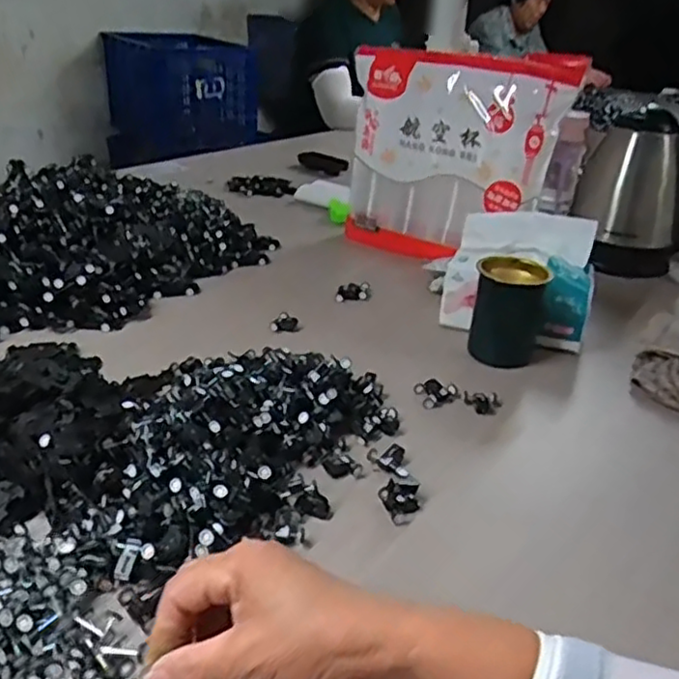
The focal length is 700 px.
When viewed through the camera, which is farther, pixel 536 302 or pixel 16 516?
pixel 536 302

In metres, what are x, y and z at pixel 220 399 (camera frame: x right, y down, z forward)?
(-0.096, 0.048, 0.561)

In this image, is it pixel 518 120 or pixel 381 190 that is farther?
pixel 381 190

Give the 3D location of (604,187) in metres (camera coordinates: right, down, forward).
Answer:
(0.396, -0.227, 1.041)

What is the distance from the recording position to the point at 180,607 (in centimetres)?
35.1

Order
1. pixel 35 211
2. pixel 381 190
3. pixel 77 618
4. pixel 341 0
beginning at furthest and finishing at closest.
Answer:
pixel 341 0, pixel 381 190, pixel 35 211, pixel 77 618

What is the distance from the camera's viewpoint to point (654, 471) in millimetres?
626

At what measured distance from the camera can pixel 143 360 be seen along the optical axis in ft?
2.286

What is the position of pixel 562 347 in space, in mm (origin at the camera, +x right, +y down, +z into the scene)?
(244, 8, 760)

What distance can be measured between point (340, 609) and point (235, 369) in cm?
30.7

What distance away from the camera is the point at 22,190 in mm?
852

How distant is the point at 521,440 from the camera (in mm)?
636

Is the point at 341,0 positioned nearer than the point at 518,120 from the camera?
No

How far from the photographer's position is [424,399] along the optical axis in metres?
0.661

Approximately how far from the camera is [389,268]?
0.943 metres

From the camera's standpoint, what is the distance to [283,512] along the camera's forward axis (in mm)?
500

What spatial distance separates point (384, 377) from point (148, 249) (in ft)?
1.159

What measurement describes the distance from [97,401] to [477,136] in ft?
1.945

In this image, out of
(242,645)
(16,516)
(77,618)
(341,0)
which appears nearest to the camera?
(242,645)

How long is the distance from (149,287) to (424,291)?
0.338 m

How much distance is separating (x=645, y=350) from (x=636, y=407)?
0.281 ft

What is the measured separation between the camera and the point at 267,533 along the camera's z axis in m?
0.490

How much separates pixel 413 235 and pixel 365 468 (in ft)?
1.749
